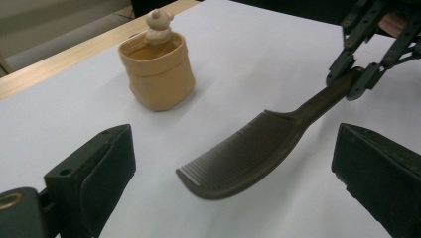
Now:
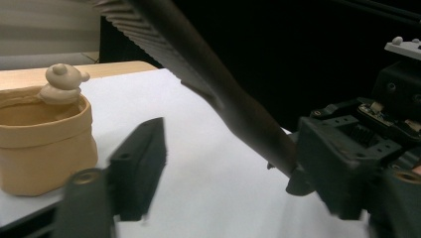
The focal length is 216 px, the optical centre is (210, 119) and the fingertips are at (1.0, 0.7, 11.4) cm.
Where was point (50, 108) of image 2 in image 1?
[153, 49]
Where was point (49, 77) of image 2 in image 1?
[150, 22]
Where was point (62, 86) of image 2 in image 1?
[159, 28]
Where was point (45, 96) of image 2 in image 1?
[151, 39]
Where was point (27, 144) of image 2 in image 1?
[158, 71]
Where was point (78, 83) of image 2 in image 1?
[168, 23]
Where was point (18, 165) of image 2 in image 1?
[155, 88]
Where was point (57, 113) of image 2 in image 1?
[158, 52]
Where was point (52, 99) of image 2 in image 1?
[156, 40]
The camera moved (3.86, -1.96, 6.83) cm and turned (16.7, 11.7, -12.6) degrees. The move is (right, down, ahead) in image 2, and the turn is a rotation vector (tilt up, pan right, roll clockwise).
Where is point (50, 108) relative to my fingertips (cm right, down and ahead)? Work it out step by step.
In image 1: (153, 49)
Lens distortion: small
Corrected for the turn = (153, 49) rotated by (-16.7, -11.7, 12.6) degrees = (118, 96)
Shift in x = 118 - 50 = 68 px
Pixels from centre = 118 - 210 = -92 px
Depth = (focal length × move right - pixels from centre × move ahead) / shift = (216 × 3.86 - (-92) × 6.83) / 68 = (833.76 - (-628.36)) / 68 = 1462.12 / 68 = 21.5 cm
Right of the camera ≈ -16.2 cm
Down from the camera ≈ -1.1 cm
Offset = (right, down, depth) - fingertips = (-16.2, -1.1, 21.5) - (1.0, 0.7, 11.4) = (-17.2, -1.8, 10.1) cm
Between the fingers? no
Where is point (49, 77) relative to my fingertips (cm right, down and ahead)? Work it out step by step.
In image 1: (150, 22)
Lens distortion: small
Corrected for the turn = (150, 22) rotated by (-16.7, -11.7, 12.6) degrees = (123, 72)
Shift in x = 123 - 49 = 74 px
Pixels from centre = 123 - 210 = -87 px
Depth = (focal length × move right - pixels from centre × move ahead) / shift = (216 × 3.86 - (-87) × 6.83) / 74 = (833.76 - (-594.21)) / 74 = 1427.97 / 74 = 19.3 cm
Right of the camera ≈ -14.6 cm
Down from the camera ≈ -3.7 cm
Offset = (right, down, depth) - fingertips = (-14.6, -3.7, 19.3) - (1.0, 0.7, 11.4) = (-15.6, -4.4, 7.9) cm
Between the fingers? no
